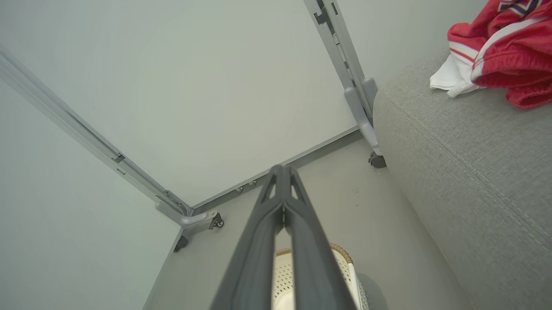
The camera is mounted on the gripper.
The spot at 374,91 has a depth from the camera of 73.1 cm.
For the spot at 214,271 versus the spot at 383,228, closer to the camera is the spot at 383,228.
From where the picture was taken, the spot at 342,173 is about 78.4 cm away.
The spot at 315,109 is at a depth of 79.5 cm.
Along the camera's viewing axis, the spot at 79,192 is 70.5 cm out.
Measured point to point, the spot at 79,192 and the spot at 315,109 are 88.1 cm apart.
The estimated depth of the spot at 341,104 from the camera is 78.0 cm.
